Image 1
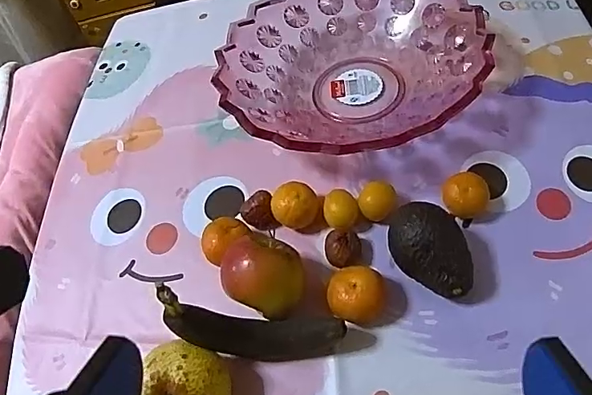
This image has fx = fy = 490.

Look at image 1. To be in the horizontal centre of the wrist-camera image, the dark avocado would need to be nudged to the left.
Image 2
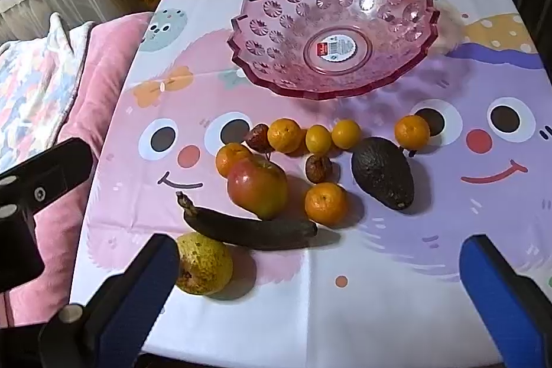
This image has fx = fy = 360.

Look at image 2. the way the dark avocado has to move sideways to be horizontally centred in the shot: left.
